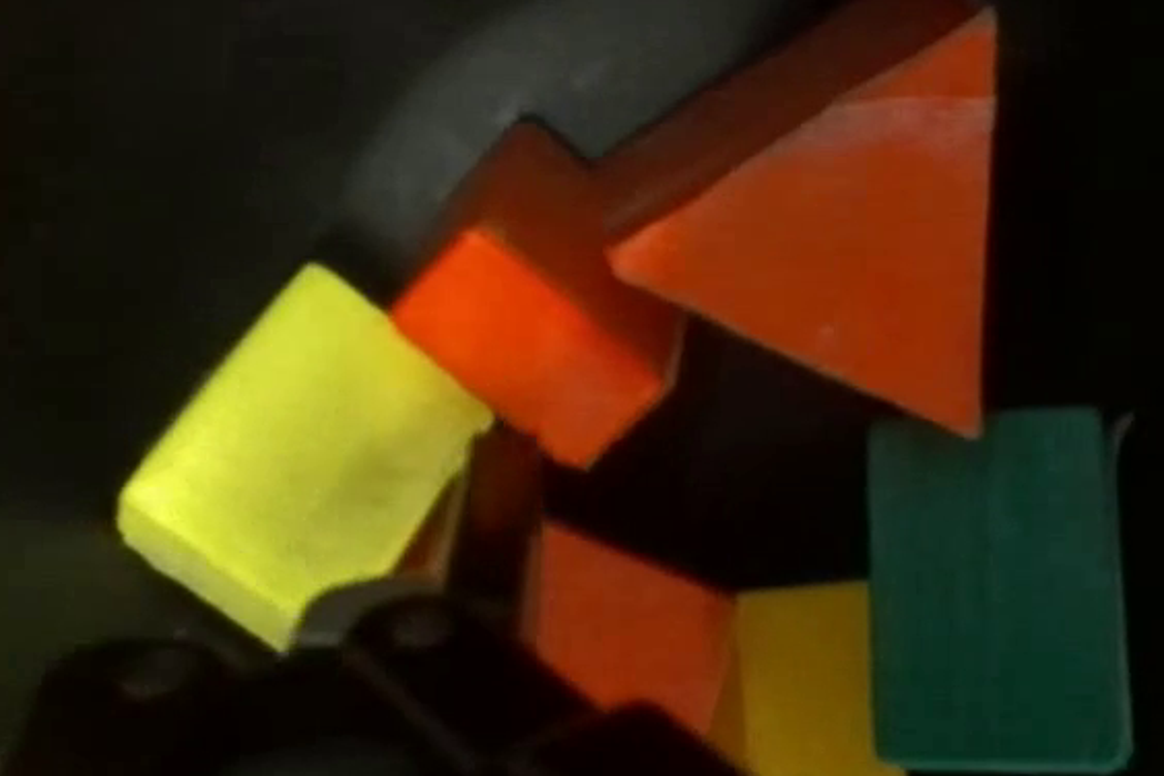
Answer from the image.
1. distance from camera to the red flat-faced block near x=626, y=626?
~7.0 inches
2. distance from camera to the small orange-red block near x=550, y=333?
~6.4 inches
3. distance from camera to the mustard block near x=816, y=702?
~7.5 inches
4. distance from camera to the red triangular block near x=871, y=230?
~6.2 inches
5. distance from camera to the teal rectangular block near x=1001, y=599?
~6.5 inches
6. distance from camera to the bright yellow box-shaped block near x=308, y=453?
~6.5 inches
